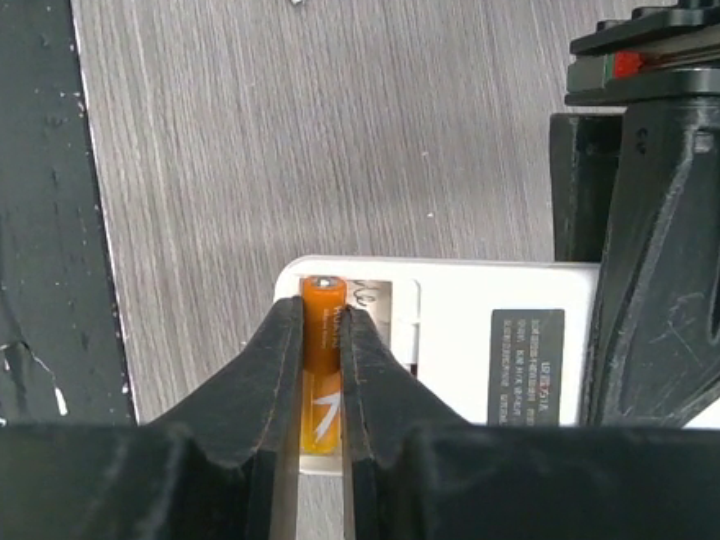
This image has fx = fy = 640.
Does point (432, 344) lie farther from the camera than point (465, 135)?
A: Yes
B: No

B: No

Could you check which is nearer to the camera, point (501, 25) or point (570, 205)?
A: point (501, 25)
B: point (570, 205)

B: point (570, 205)

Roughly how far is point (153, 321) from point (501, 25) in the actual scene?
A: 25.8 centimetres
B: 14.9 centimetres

A: 25.8 centimetres

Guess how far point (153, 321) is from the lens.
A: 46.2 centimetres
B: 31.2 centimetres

B: 31.2 centimetres

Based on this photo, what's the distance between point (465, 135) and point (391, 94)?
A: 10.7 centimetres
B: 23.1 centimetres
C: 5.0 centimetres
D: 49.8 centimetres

C: 5.0 centimetres

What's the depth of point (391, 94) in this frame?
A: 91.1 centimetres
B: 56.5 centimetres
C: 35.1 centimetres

C: 35.1 centimetres

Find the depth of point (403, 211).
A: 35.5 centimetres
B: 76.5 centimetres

A: 35.5 centimetres

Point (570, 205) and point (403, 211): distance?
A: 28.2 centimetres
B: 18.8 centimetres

B: 18.8 centimetres

